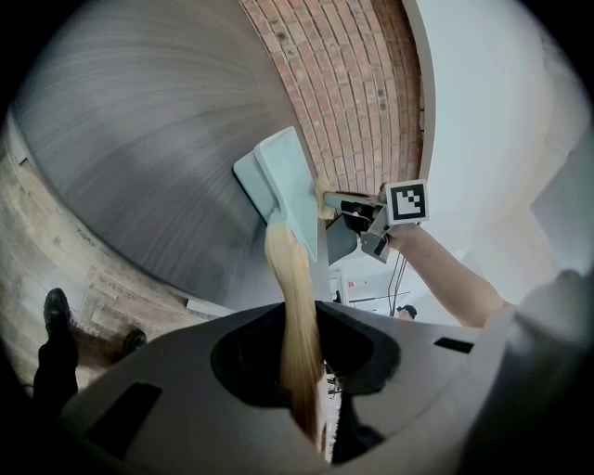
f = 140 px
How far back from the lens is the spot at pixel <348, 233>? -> 100.5 centimetres.
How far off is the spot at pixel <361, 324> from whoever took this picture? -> 6.1 centimetres.
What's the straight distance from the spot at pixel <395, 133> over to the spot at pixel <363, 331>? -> 94.6 centimetres.
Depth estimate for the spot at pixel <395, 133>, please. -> 57.9 centimetres.
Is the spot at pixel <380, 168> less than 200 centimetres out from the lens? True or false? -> True.
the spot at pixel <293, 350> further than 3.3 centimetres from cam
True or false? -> True.
